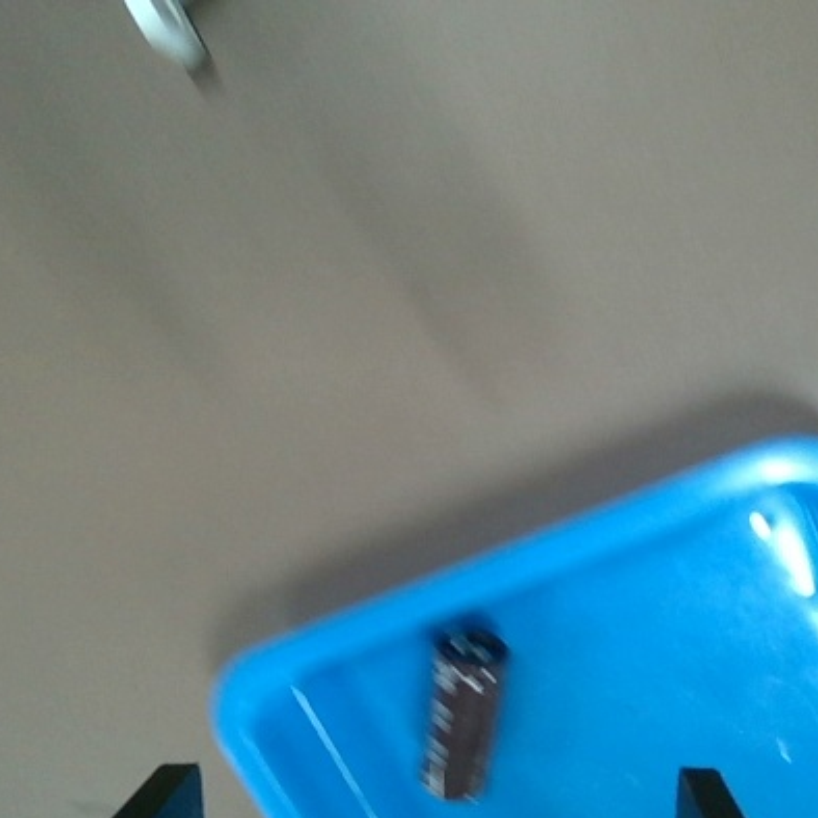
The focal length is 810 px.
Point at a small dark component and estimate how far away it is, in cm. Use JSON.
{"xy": [468, 655], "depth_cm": 30.3}
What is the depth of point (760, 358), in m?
0.278
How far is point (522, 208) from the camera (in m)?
0.270
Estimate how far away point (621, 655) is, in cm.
31.9
